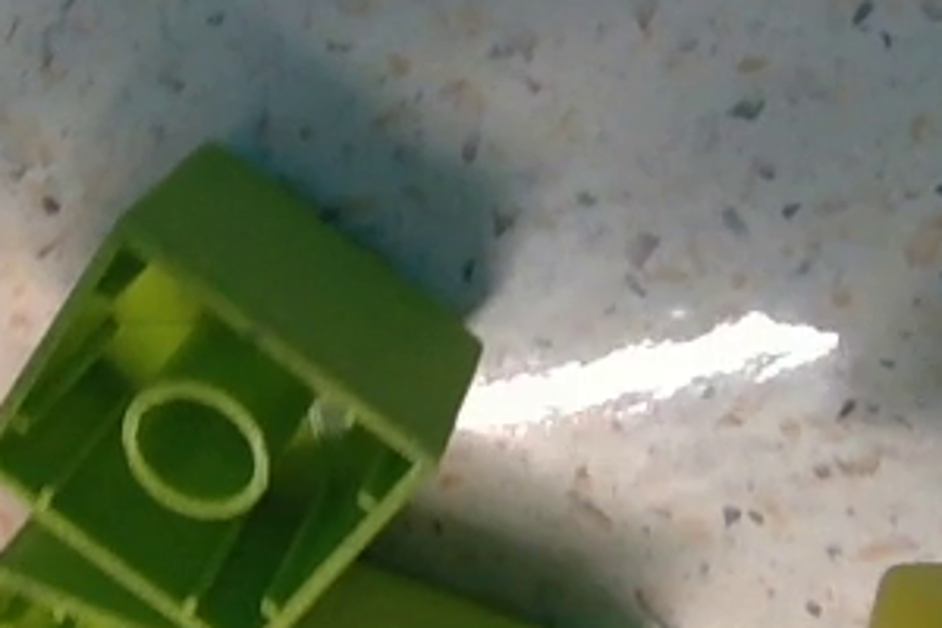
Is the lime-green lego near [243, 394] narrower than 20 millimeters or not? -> no
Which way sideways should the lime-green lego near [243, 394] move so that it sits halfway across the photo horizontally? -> right
